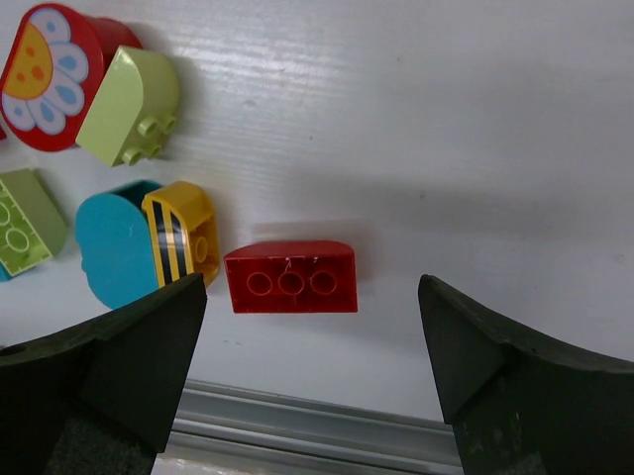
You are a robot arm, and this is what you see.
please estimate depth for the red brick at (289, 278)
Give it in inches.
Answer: 7.5
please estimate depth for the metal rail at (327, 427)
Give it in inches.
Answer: 10.0
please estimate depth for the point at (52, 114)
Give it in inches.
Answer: 6.5
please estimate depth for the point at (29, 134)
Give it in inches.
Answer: 6.7
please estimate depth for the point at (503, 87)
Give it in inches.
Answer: 6.6
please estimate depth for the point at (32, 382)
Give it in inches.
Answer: 2.5
